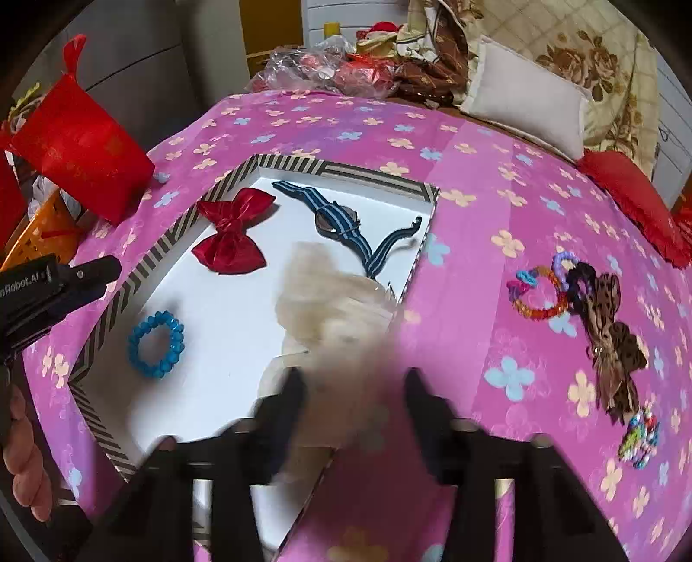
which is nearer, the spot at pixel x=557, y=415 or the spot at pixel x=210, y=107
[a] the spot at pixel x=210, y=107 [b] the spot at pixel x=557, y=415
b
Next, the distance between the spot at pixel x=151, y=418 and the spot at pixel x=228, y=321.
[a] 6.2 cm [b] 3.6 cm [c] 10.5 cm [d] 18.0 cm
c
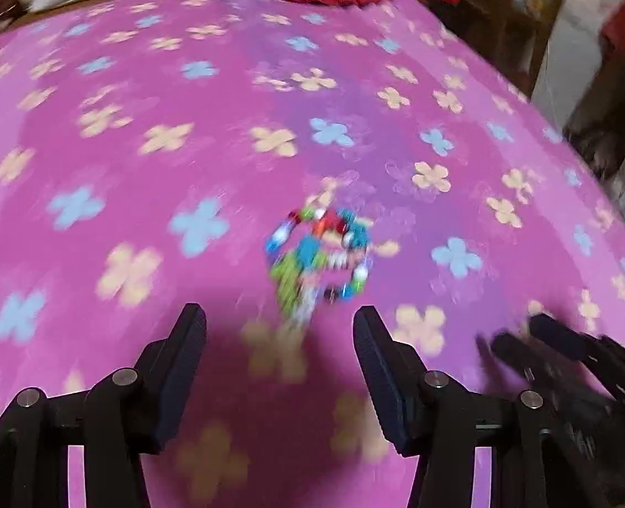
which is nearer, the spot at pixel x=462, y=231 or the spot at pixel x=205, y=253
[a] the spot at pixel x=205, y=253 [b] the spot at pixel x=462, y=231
a
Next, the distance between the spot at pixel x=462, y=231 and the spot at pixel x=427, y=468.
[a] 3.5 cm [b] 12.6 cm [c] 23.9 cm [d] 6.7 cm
c
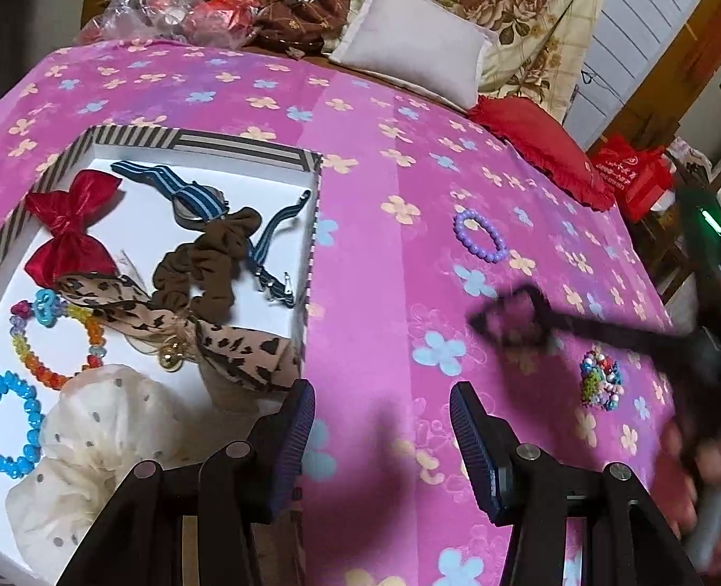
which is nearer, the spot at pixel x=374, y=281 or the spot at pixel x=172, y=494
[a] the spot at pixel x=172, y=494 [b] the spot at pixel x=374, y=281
a
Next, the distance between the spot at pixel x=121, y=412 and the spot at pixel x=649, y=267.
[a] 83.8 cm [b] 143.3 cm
b
